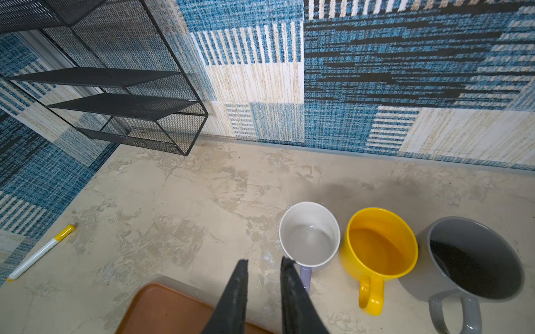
Placing a thin print of this photo face up on a lightbox and looking down, which side would the grey mug near <469, 265> appear on: left or right?
right
After a horizontal mirror of the image, is the grey mug near <469, 265> found to the right or left of the white mug near <309, 230>?
left
To blur out the yellow mug near <379, 246> for privacy, which half of the image should I blur, left or right?
right
Would the centre of the photo get closer to the yellow mug near <379, 246> if the yellow mug near <379, 246> were nudged slightly rightward?
no
